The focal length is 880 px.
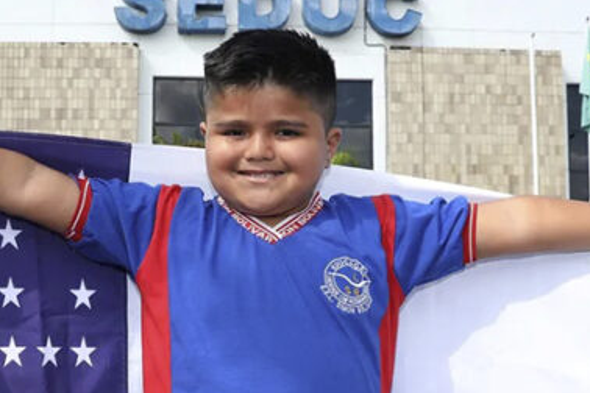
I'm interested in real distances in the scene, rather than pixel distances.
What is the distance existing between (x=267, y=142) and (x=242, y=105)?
0.11 metres

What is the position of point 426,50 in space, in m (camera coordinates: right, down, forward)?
(3.20, -3.54, 21.78)

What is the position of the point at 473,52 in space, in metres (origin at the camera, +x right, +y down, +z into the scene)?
(4.34, -3.50, 21.84)

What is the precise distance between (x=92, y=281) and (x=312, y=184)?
704 millimetres

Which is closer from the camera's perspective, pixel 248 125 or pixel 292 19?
pixel 248 125

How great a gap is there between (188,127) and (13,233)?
19.0 metres

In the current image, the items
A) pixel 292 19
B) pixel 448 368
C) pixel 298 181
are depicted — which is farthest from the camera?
pixel 292 19

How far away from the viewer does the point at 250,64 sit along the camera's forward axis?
7.31ft

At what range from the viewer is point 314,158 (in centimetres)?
224

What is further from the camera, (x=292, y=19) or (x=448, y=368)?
(x=292, y=19)

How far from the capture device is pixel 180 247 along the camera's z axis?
2.20m

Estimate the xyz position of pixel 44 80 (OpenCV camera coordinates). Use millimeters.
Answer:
(-5942, -2755, 20747)

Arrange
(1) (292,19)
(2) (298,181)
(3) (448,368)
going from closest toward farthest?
(2) (298,181) < (3) (448,368) < (1) (292,19)

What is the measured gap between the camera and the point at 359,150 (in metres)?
21.4

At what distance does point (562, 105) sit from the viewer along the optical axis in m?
21.7

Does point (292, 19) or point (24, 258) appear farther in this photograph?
point (292, 19)

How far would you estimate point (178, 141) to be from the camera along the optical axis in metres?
18.2

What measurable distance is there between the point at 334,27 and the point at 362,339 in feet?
66.2

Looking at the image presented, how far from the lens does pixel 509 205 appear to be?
244 cm

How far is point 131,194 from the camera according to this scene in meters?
2.26

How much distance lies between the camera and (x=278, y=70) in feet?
7.31

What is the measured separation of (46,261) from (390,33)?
20.1 meters

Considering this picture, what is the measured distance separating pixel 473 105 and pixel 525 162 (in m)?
1.86
